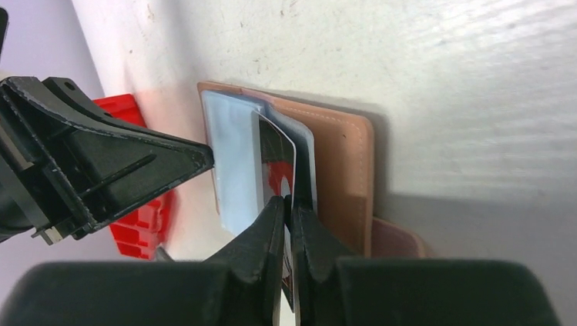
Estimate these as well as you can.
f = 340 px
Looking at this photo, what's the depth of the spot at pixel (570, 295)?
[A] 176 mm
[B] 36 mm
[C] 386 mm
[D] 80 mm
D

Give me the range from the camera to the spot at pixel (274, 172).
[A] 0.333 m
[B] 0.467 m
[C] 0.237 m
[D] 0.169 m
D

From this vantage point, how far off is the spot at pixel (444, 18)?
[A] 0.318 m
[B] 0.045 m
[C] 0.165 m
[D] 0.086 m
D

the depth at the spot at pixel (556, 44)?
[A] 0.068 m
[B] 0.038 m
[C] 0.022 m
A

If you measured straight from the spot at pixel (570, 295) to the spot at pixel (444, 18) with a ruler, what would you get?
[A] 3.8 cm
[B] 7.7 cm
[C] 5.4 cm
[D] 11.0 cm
B

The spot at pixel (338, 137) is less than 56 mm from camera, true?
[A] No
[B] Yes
A

